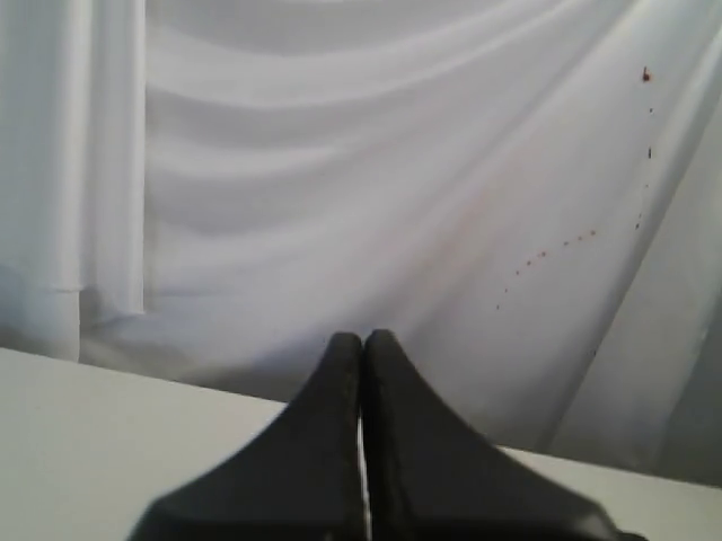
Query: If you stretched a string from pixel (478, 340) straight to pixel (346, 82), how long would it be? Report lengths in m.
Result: About 0.467 meters apart.
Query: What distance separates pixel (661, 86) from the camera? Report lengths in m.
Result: Roughly 0.815 meters from the viewpoint.
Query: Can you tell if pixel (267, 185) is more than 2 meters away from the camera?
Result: no
